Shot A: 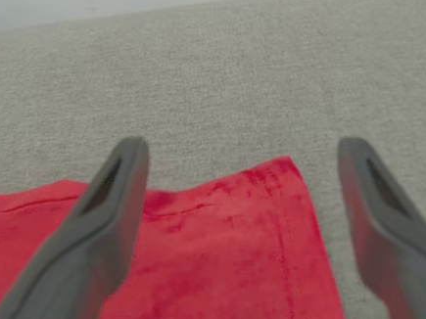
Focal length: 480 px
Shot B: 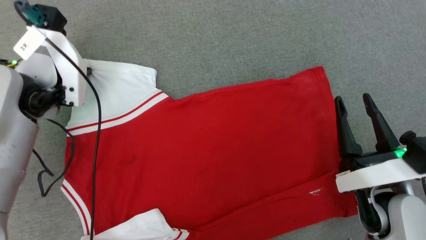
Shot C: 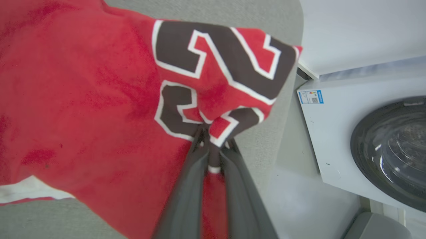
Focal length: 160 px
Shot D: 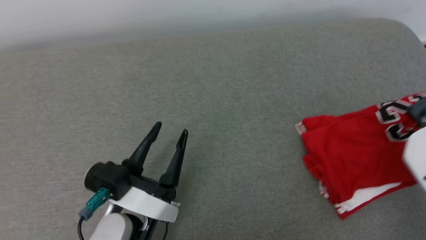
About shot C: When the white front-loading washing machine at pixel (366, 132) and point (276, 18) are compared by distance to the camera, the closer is point (276, 18).
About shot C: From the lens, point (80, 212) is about 15.7 cm away.
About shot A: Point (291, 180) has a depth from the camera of 20.3 cm.
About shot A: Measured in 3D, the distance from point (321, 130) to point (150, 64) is 12.6 cm.
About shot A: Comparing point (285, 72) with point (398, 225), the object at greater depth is point (285, 72).
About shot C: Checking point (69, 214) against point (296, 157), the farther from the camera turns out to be point (296, 157).
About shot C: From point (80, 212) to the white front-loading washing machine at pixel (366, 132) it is 89.9 cm.
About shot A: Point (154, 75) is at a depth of 29.6 cm.
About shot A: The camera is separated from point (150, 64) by 30.7 cm.
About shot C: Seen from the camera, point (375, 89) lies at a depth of 55.6 cm.
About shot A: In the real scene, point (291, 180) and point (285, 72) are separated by 9.6 cm, point to point.
